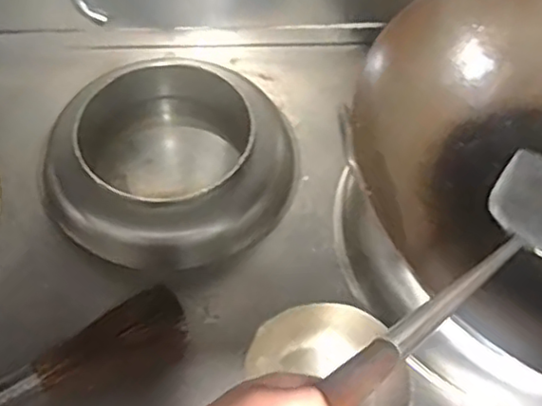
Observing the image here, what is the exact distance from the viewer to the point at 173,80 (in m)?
1.015

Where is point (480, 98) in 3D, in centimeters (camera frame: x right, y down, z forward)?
(28.0, -14.2, 94.9)

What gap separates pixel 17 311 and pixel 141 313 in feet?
0.667

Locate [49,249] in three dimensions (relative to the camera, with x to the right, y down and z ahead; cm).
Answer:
(-32.0, 6.7, 88.1)

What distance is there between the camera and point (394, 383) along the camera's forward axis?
78.4cm

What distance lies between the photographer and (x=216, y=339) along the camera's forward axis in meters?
0.838

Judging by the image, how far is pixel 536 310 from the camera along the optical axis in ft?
2.687

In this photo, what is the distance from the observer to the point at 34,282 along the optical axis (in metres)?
0.863

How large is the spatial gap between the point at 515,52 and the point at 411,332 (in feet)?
1.889

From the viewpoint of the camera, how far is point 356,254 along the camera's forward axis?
36.07 inches

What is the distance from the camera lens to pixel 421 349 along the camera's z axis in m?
0.859

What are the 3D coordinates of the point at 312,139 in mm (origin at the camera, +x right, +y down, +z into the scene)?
(57, -95, 1010)

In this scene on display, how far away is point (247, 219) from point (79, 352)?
29.4 centimetres

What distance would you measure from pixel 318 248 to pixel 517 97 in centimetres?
34.5

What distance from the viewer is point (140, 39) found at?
116.3 centimetres

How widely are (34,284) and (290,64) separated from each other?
0.539 m

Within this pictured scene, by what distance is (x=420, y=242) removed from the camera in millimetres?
776
